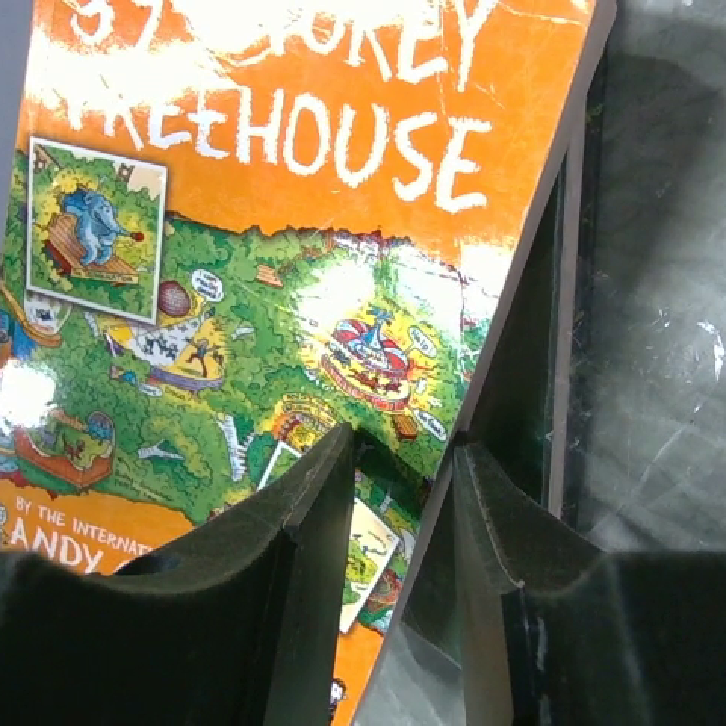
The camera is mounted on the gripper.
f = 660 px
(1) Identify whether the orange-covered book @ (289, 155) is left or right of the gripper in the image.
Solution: left
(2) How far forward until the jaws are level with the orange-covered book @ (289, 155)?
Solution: 0.036 metres
